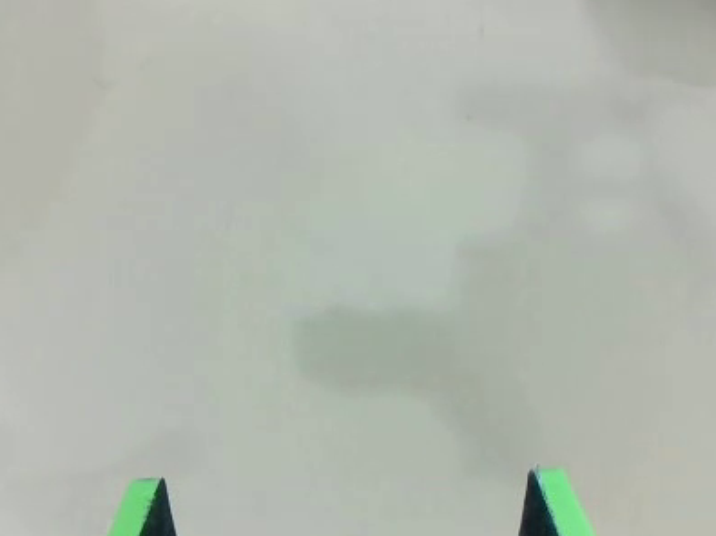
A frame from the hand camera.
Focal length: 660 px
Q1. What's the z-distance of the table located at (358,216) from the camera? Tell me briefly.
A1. The table located at (358,216) has a depth from the camera of 28.9 cm.

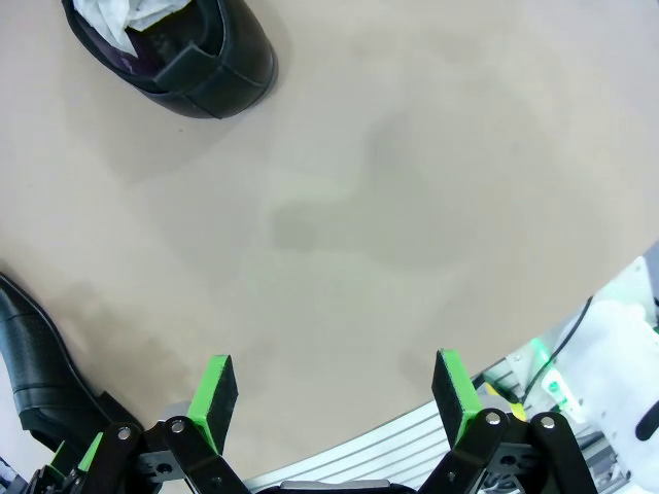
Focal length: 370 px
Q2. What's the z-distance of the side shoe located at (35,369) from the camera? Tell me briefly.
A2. The side shoe located at (35,369) has a depth from the camera of 27.3 cm.

